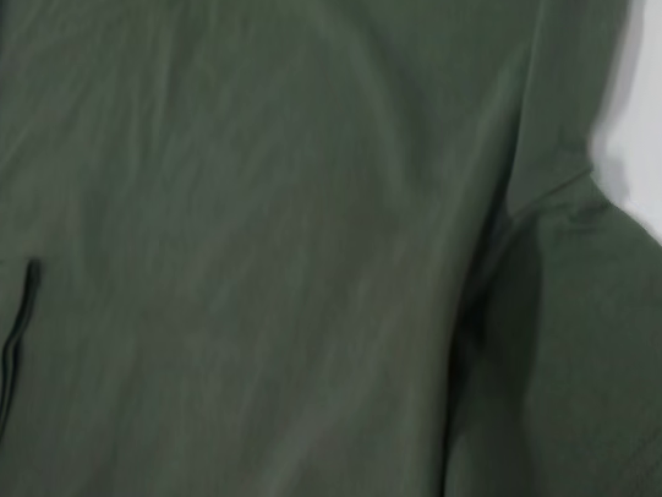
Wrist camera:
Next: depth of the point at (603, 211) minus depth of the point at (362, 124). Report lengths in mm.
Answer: -78 millimetres.
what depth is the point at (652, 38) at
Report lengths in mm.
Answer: 265 millimetres.
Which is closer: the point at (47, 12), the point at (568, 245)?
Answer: The point at (568, 245).
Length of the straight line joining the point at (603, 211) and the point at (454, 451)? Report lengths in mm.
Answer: 92 millimetres.
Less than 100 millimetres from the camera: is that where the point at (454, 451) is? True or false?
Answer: False.
